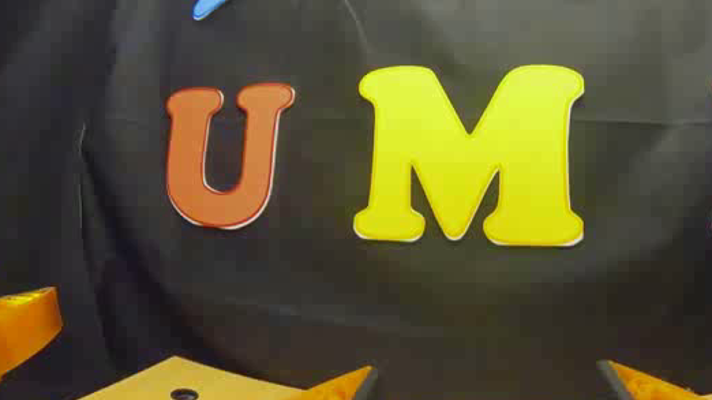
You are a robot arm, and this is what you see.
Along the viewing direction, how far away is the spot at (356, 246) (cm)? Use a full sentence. The spot at (356, 246) appears at a camera distance of 73.1 cm.
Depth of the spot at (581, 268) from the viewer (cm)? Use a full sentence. The spot at (581, 268) sits 59.3 cm from the camera.
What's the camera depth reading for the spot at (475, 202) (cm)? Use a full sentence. In this image, the depth of the spot at (475, 202) is roughly 64.6 cm.
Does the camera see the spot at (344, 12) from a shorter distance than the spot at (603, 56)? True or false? false
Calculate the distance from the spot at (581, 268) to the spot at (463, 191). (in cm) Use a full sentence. Going straight from the spot at (581, 268) to the spot at (463, 191) covers 22.9 cm.
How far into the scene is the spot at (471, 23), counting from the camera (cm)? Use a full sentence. From where the picture was taken, the spot at (471, 23) is about 65.6 cm away.
